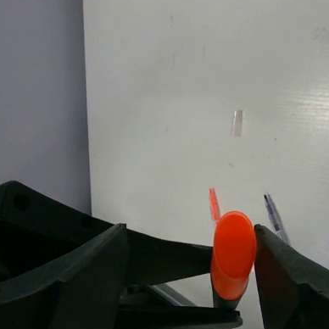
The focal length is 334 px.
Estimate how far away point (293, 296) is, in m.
0.08
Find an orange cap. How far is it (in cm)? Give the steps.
Position in the image: (233, 247)
Endpoints: (213, 253), (255, 258)
Apparent span = sqrt((255 - 213)**2 + (258 - 253)**2) = 42 px
True span ~ 1.5 cm
Distance from the camera = focal length * true span / apparent span = 334 * 1.5 / 42 = 11.9 cm
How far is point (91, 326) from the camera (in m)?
0.10
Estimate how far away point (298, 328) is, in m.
0.08
